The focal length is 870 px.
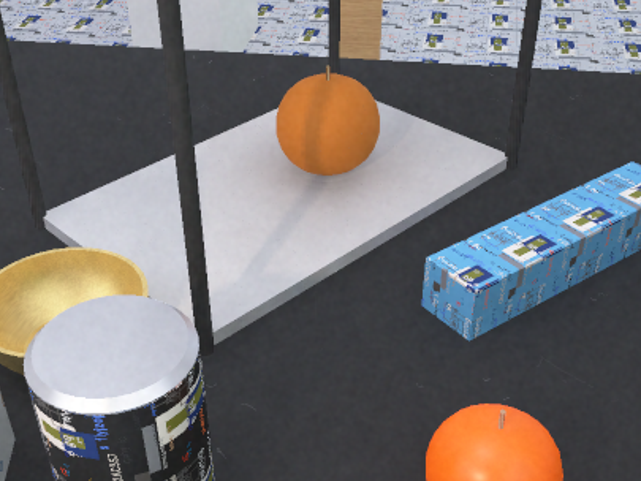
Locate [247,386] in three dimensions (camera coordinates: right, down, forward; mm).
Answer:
(-42, 84, 495)

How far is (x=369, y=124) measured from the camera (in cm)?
63.6

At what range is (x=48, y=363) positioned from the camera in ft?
1.150

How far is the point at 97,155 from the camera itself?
2.360 ft

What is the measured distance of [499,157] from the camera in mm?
691

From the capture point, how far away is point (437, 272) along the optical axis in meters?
0.529

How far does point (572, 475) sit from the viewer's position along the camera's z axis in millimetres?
444

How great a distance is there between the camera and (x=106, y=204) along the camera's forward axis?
25.11 inches

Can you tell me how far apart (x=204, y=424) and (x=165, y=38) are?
178 mm

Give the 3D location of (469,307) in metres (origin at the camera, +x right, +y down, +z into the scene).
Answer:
(0.087, 0.039, 0.516)

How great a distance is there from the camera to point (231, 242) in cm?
59.7

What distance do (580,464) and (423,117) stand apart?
1.280ft

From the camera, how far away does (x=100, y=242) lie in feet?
1.960

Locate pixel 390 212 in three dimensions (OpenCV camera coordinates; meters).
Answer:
(0.049, -0.019, 0.627)
